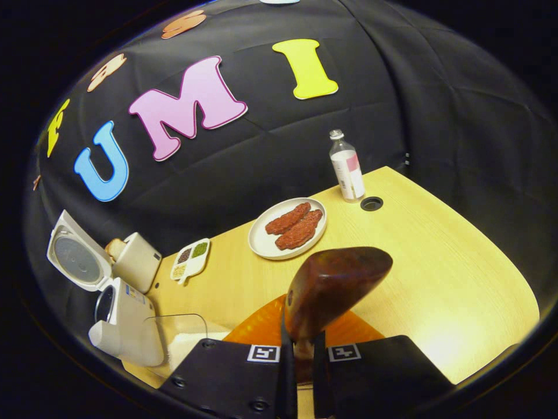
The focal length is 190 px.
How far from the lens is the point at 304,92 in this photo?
19.31 inches

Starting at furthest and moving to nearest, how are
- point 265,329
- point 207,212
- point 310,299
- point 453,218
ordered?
point 207,212, point 453,218, point 265,329, point 310,299

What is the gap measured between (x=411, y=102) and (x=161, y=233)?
1171mm

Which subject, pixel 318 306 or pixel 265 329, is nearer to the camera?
pixel 318 306

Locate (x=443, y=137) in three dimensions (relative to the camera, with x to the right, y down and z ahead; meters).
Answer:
(0.584, -0.311, 0.420)

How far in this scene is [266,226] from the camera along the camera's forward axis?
48.9 cm

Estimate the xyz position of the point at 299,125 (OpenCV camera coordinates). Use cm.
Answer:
(5.8, -31.4, 55.1)

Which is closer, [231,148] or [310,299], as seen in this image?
[310,299]

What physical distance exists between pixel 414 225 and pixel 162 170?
74.5cm

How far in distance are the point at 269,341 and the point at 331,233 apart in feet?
1.097

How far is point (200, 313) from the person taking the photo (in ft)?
1.083

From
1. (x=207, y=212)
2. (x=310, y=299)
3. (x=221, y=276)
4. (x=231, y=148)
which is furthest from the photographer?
(x=207, y=212)

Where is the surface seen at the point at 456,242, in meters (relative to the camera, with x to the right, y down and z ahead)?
(0.299, 0.063, 0.200)

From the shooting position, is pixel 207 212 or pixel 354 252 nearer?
pixel 354 252

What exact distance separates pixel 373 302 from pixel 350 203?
28.4 centimetres

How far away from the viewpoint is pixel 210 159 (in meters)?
0.565

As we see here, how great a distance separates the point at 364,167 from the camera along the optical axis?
666 millimetres

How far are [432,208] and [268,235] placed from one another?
0.395 metres

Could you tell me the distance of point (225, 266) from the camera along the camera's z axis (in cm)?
44.3

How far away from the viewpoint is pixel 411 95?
435 mm

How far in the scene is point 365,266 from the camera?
2.27 inches

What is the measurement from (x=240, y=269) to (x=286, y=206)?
0.234 meters

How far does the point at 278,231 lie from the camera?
0.451 meters
